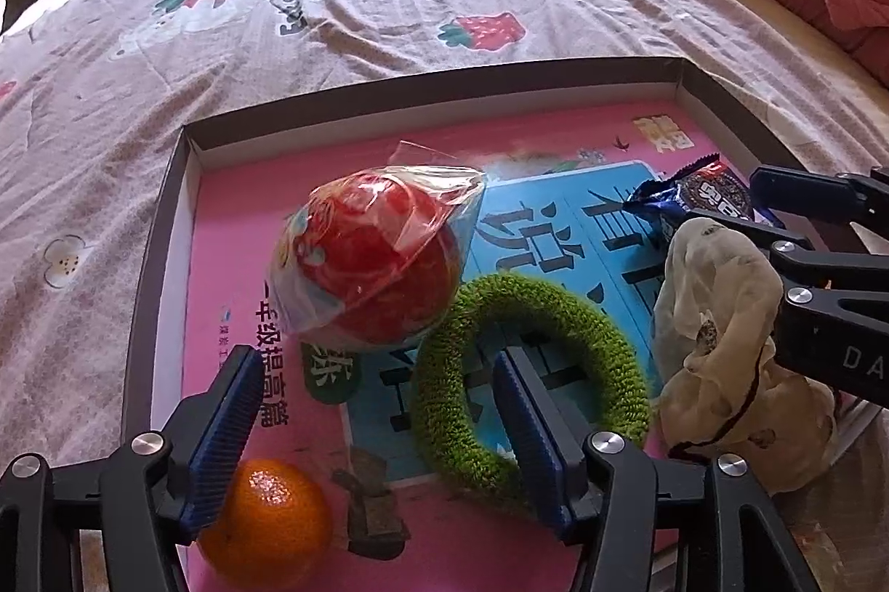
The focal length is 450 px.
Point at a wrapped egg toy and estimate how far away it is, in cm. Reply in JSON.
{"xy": [371, 265], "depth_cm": 10.6}
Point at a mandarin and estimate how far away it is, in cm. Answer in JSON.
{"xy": [267, 525], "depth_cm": 9.0}
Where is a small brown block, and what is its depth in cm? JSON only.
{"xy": [371, 501], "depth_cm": 11.8}
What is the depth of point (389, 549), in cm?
10.8
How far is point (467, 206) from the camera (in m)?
0.119
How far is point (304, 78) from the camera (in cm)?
27.6
